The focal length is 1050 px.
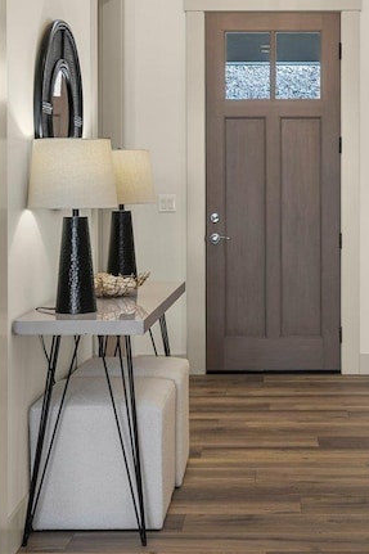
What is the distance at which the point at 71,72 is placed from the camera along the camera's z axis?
4275 millimetres

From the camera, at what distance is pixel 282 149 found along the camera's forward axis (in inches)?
260

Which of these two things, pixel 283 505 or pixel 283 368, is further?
pixel 283 368

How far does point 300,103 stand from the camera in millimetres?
6575

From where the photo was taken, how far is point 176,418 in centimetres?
424

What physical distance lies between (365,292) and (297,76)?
1437 millimetres

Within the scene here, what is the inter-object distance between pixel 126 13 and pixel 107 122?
2.46 ft

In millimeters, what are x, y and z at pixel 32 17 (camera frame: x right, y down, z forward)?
(-540, -923, 3732)

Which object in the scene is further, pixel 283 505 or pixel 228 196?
pixel 228 196

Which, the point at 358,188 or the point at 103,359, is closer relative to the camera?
the point at 103,359

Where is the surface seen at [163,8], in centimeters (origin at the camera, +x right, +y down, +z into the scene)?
(-13, -170, 657)

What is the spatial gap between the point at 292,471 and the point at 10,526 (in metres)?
1.40

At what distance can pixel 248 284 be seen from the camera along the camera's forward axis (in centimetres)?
670

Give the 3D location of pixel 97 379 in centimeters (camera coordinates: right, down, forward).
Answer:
(-33, 38, 406)

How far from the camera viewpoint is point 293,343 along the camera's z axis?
6.71 metres

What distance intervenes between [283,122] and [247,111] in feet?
0.79

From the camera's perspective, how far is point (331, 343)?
22.0ft

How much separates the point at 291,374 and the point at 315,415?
1.16 m

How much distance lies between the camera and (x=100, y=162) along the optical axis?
362 centimetres

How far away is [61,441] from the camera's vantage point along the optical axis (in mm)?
3731

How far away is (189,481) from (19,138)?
1619 millimetres
